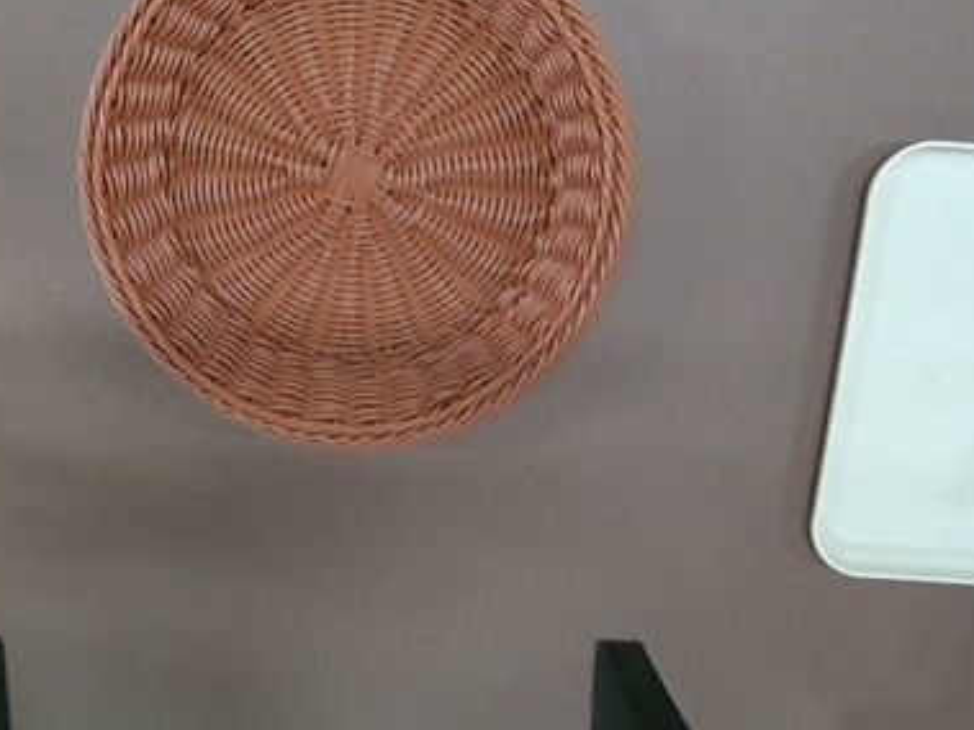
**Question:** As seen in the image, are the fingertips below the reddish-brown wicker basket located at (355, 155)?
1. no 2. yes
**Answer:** 2. yes

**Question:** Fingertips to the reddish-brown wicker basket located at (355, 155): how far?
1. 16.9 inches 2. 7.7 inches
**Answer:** 1. 16.9 inches

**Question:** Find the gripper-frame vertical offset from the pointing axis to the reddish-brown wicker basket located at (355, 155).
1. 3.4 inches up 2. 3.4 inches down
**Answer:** 1. 3.4 inches up

